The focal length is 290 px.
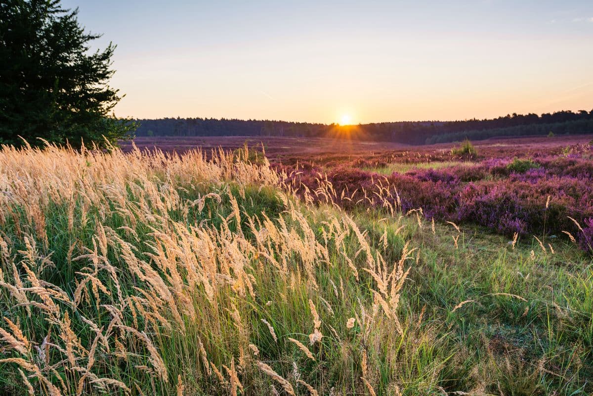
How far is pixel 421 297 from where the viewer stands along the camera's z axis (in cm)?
307

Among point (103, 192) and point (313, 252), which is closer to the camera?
point (313, 252)

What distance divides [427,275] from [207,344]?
2651 mm

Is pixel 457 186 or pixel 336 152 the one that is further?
pixel 336 152

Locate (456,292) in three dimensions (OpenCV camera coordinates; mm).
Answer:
(1730, 1016, 3170)

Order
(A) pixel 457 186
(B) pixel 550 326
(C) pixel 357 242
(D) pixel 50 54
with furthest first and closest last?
(D) pixel 50 54, (A) pixel 457 186, (C) pixel 357 242, (B) pixel 550 326

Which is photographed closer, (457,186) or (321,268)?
(321,268)

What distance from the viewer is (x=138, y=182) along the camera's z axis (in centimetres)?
600

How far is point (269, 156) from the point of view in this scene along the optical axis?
104ft

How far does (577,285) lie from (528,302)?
65 centimetres

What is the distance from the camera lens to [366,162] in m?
16.5

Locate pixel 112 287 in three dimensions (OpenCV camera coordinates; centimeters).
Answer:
(-168, 82, 269)

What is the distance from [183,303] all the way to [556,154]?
2090 cm

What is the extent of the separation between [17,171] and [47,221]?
3148mm

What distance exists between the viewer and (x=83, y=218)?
291 cm

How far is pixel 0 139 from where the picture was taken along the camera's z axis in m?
11.9

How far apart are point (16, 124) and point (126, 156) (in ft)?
30.3

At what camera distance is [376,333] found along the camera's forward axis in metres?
1.87

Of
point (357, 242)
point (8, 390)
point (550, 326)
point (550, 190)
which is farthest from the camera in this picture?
point (550, 190)

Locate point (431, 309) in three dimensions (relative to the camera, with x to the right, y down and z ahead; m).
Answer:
(1.34, 1.10, 2.92)

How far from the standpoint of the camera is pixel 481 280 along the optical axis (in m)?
3.49

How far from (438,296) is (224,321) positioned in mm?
2264

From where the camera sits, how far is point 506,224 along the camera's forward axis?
5.52 metres
